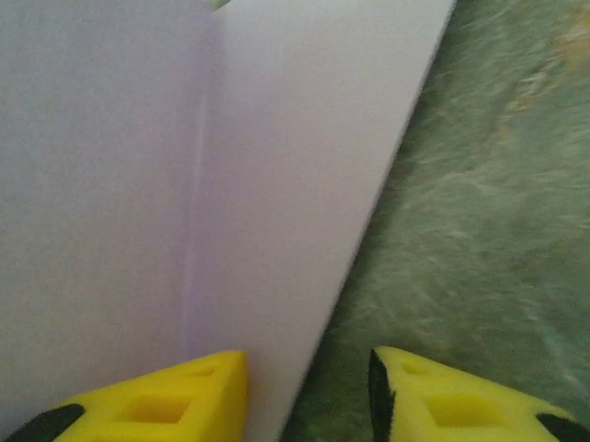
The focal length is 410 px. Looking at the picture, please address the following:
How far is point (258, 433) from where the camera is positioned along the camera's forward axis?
0.332ft

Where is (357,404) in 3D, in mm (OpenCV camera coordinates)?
(15, 44, 98)

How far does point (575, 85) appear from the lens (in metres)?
0.09

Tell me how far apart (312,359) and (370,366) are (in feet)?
0.05

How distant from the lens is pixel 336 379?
0.10 meters

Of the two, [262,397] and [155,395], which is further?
[262,397]

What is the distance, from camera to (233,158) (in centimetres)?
11.5

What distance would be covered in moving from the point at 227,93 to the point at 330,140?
0.121 feet

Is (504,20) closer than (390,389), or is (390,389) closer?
(390,389)

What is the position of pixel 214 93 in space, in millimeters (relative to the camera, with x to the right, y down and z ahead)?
(-24, -38, 121)

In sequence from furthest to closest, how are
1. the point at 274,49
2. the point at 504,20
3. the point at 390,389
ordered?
the point at 274,49 > the point at 504,20 > the point at 390,389

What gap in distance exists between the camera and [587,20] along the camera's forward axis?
86 millimetres

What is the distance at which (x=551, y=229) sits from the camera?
0.09 meters

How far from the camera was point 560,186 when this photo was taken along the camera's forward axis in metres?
0.09

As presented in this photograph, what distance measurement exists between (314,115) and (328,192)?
2.1 cm

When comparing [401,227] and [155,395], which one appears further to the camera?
[401,227]

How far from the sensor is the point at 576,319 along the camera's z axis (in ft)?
0.27

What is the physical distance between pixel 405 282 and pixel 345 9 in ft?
0.23

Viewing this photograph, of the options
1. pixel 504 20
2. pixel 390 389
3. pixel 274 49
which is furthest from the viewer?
pixel 274 49

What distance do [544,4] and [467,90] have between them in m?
0.02

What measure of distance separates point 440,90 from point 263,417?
90mm

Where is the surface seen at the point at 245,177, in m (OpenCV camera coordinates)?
(-0.014, -0.012, 0.112)

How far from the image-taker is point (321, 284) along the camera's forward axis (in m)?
0.10
